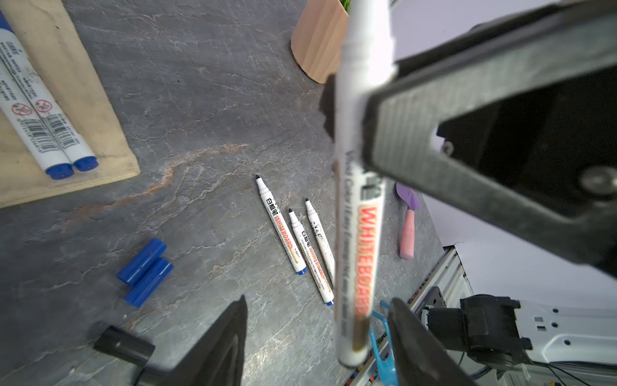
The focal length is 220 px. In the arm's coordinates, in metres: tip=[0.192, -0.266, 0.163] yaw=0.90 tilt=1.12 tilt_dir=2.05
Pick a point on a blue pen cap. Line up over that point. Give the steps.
Blue pen cap: pixel (136, 268)
Spot straight below the gripper: (311, 315)
Error right in the image ≈ -0.060 m
Error up in the image ≈ 0.030 m
Image right, in the arm's axes = (cos(yaw), sin(yaw)) = (cos(0.90), sin(0.90)) = (0.622, 0.783)
Image up, in the arm's axes = (-sin(yaw), cos(yaw)) = (-0.783, 0.622)
Move = error right × image right + error up × image up = -0.060 × (0.622, 0.783) + 0.030 × (-0.783, 0.622) = (-0.061, -0.028) m
Target = tip + move = (0.192, -0.266) + (-0.061, -0.028) = (0.131, -0.294) m
Distance to move = √((-0.061)² + (-0.028)²) = 0.067 m
Lined up before moving (within 0.02 m)? 0.067 ≥ 0.02, so no
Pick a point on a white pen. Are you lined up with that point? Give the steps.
White pen: pixel (275, 213)
Spot straight below the gripper: (311, 315)
Error right in the image ≈ 0.054 m (as if seen from straight overhead; perspective puts the point's pixel left of the landing spot)
Error up in the image ≈ 0.101 m
Image right, in the arm's axes = (cos(yaw), sin(yaw)) = (cos(0.90), sin(0.90)) = (0.622, 0.783)
Image up, in the arm's axes = (-sin(yaw), cos(yaw)) = (-0.783, 0.622)
Move = error right × image right + error up × image up = 0.054 × (0.622, 0.783) + 0.101 × (-0.783, 0.622) = (-0.045, 0.105) m
Target = tip + move = (0.192, -0.266) + (-0.045, 0.105) = (0.147, -0.161) m
Distance to move = √((-0.045)² + 0.105²) = 0.114 m
Lined up (within 0.02 m)? 0.114 ≥ 0.02, so no
